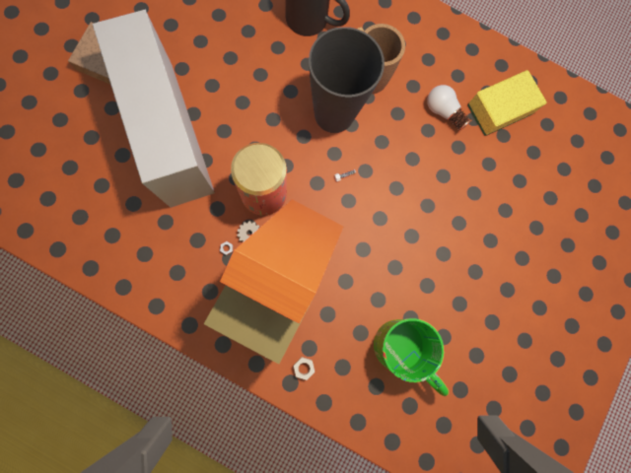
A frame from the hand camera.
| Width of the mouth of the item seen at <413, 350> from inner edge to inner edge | 0.072 m |
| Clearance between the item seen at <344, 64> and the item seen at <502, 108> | 0.174 m |
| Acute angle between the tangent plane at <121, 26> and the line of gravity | 90° |
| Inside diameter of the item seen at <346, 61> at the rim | 0.087 m |
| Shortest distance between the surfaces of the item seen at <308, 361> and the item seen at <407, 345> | 0.088 m |
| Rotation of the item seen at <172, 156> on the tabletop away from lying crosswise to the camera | 70° |
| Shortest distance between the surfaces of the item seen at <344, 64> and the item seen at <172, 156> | 0.164 m |
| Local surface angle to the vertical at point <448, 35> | 90° |
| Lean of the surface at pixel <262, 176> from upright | 90° |
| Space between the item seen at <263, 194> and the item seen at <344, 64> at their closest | 0.088 m |
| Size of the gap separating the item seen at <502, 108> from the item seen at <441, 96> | 0.019 m |
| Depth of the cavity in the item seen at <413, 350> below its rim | 0.070 m |
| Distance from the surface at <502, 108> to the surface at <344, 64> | 0.244 m |
